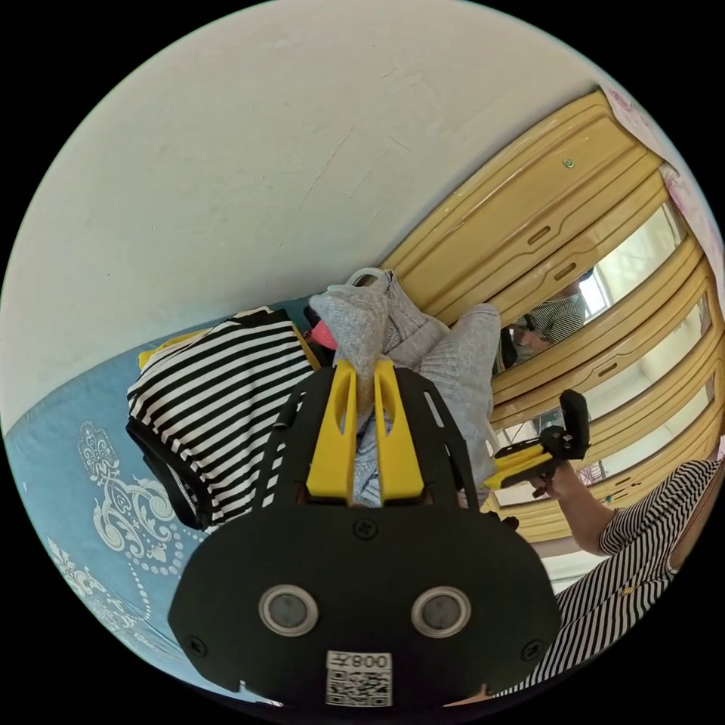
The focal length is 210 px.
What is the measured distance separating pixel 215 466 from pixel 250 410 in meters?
0.115

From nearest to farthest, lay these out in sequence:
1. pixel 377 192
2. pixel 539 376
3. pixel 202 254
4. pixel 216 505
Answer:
pixel 216 505 < pixel 202 254 < pixel 377 192 < pixel 539 376

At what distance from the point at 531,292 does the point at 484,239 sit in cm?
26.0

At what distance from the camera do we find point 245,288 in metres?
0.576

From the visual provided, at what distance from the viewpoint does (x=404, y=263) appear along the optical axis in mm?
856

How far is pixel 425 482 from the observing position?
0.064 m

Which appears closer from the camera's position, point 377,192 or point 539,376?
point 377,192

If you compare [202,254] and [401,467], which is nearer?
[401,467]

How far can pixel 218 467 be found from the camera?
0.901 ft

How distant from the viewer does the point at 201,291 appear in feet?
1.498

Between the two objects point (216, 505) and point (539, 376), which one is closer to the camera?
point (216, 505)

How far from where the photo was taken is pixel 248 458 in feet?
1.016

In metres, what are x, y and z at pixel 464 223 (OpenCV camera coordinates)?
(0.371, -0.550, 0.648)

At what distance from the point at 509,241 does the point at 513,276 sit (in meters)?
0.130

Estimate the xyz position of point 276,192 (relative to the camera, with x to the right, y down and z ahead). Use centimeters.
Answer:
(-20.0, -38.4, 34.7)

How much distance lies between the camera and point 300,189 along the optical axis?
1.226ft

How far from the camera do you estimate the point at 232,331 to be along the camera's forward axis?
32.8 cm

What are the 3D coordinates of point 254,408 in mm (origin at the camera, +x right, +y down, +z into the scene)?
(-199, 73, 340)

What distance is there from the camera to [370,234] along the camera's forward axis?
0.696 meters

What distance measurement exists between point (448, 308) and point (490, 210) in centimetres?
43.1

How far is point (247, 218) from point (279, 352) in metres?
0.324

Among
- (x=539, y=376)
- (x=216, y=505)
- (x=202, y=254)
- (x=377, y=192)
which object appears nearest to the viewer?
(x=216, y=505)

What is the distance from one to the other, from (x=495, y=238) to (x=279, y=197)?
2.356 ft
